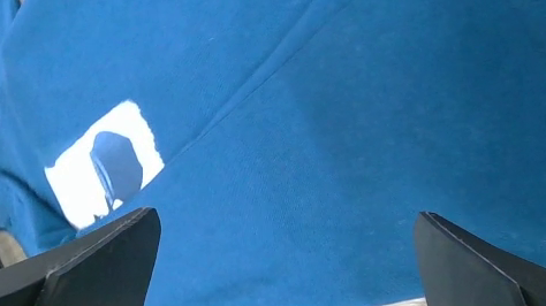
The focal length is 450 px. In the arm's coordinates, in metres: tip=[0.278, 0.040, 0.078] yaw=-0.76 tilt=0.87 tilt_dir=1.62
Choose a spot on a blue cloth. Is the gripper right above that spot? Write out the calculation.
Blue cloth: at (344, 62)
Where the gripper would land: (380, 172)
Gap right in the image ≈ -0.019 m
Gap up in the image ≈ 0.045 m
Image right, in the arm's axes = (cos(yaw), sin(yaw)) = (cos(-0.76), sin(-0.76)) = (0.725, -0.689)
Image up, in the arm's axes = (-sin(yaw), cos(yaw)) = (0.689, 0.725)
Move = gap right × image right + gap up × image up = -0.019 × (0.725, -0.689) + 0.045 × (0.689, 0.725) = (0.017, 0.046) m
Target = tip + move = (0.278, 0.040) + (0.017, 0.046) = (0.295, 0.086) m
Length of the move = √(0.017² + 0.046²) = 0.049 m
Lined up (within 0.02 m)? 0.049 ≥ 0.02, so no
